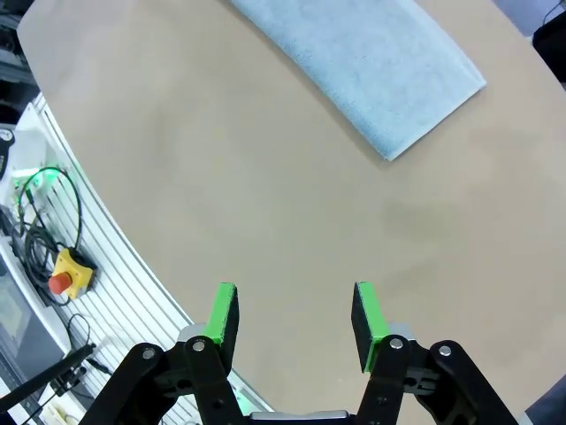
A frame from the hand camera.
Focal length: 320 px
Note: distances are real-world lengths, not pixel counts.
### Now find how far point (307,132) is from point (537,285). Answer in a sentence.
The real-world distance between point (537,285) and point (307,132) is approximately 36.1 cm.

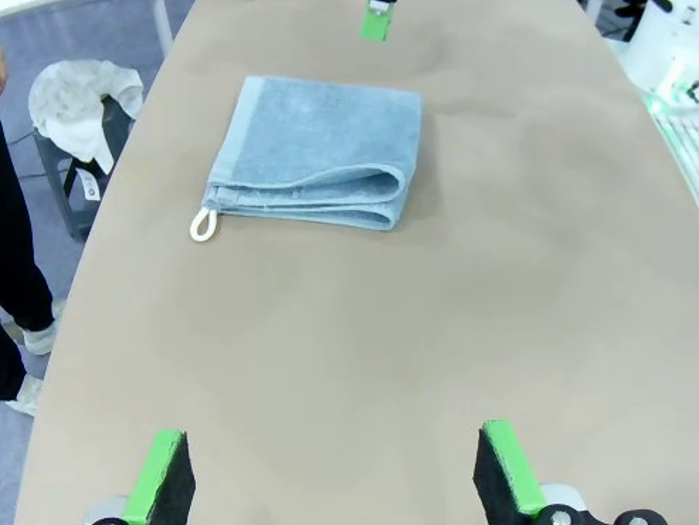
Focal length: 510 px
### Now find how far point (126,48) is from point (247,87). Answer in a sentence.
The real-world distance between point (247,87) and point (126,48) is approximately 214.8 cm.

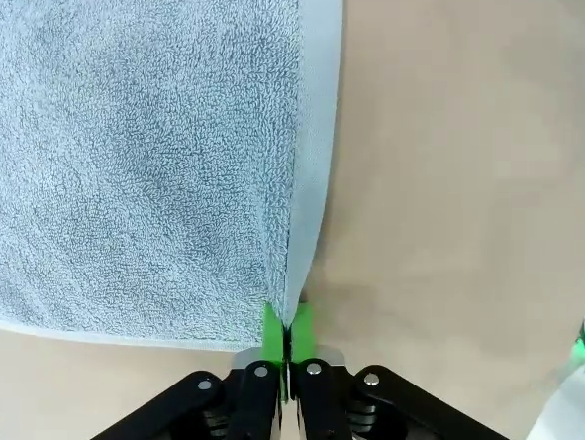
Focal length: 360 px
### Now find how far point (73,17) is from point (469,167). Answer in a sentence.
The real-world distance between point (469,167) and point (73,17) is approximately 17.9 cm.

